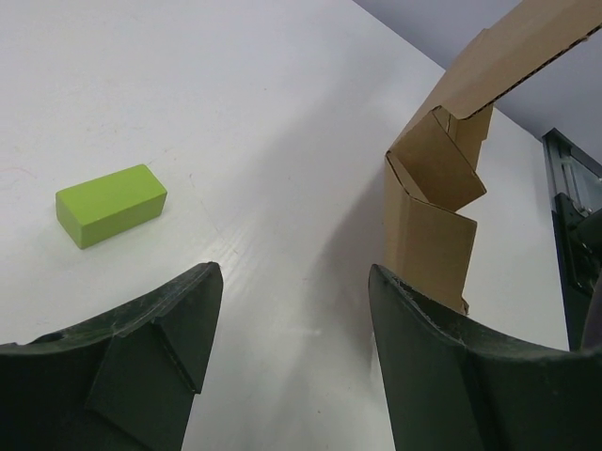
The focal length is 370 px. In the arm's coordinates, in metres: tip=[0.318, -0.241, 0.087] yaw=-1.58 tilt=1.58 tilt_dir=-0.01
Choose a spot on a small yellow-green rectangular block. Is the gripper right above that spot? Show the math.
Small yellow-green rectangular block: at (99, 209)
Where the gripper would land: (234, 342)
Error right in the image ≈ -0.087 m
Error up in the image ≈ 0.046 m
Image right, in the arm's axes = (cos(yaw), sin(yaw)) = (cos(-1.58), sin(-1.58)) = (-0.009, -1.000)
Image up, in the arm's axes = (-sin(yaw), cos(yaw)) = (1.000, -0.009)
Move = error right · image right + error up · image up = -0.087 · (-0.009, -1.000) + 0.046 · (1.000, -0.009) = (0.047, 0.087) m
New position = tip + move = (0.318, -0.241) + (0.047, 0.087) = (0.365, -0.154) m
Distance to move = √(0.047² + 0.087²) = 0.099 m
Lined up (within 0.02 m)? 0.099 ≥ 0.02, so no
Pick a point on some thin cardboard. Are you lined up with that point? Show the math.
Thin cardboard: at (431, 178)
Where the gripper would land: (234, 342)
Error right in the image ≈ 0.057 m
Error up in the image ≈ 0.050 m
Image right, in the arm's axes = (cos(yaw), sin(yaw)) = (cos(-1.58), sin(-1.58)) = (-0.009, -1.000)
Image up, in the arm's axes = (-sin(yaw), cos(yaw)) = (1.000, -0.009)
Move = error right · image right + error up · image up = 0.057 · (-0.009, -1.000) + 0.050 · (1.000, -0.009) = (0.049, -0.057) m
New position = tip + move = (0.318, -0.241) + (0.049, -0.057) = (0.367, -0.298) m
Distance to move = √(0.049² + (-0.057)²) = 0.075 m
Lined up (within 0.02 m)? 0.075 ≥ 0.02, so no
